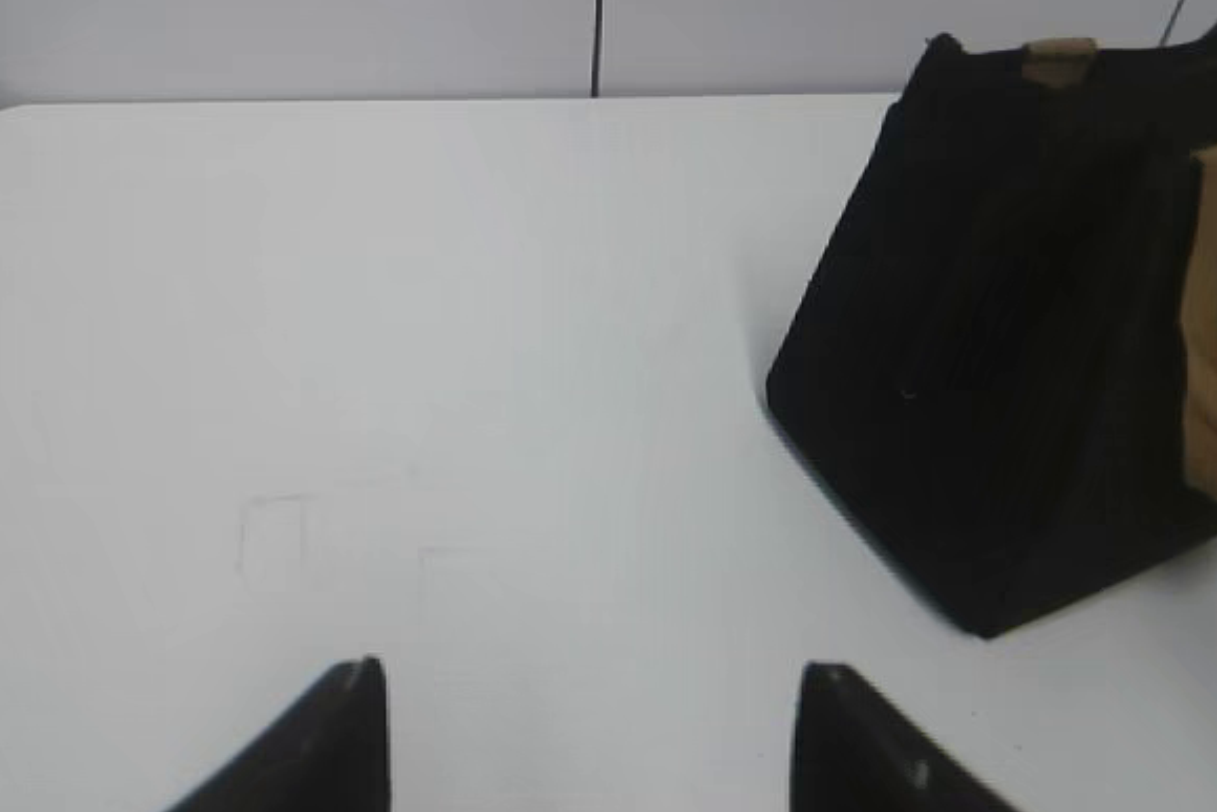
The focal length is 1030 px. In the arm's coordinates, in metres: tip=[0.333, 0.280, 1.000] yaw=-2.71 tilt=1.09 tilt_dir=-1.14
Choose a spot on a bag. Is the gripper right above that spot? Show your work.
Bag: at (1010, 345)
Going straight down, the gripper lands: below the image
Gap right in the image ~ 0.135 m
Gap up in the image ~ 0.193 m
Image right, in the arm's axes = (cos(yaw), sin(yaw)) = (cos(-2.71), sin(-2.71)) = (-0.908, -0.418)
Image up, in the arm's axes = (-sin(yaw), cos(yaw)) = (0.418, -0.908)
Move = gap right * image right + gap up * image up = 0.135 * (-0.908, -0.418) + 0.193 * (0.418, -0.908) = (-0.042, -0.232) m
New position = tip + move = (0.333, 0.280) + (-0.042, -0.232) = (0.291, 0.048) m
Distance to move = sqrt((-0.042)**2 + (-0.232)**2) = 0.236 m
Lined up (within 0.02 m)? 0.236 >= 0.02, so no
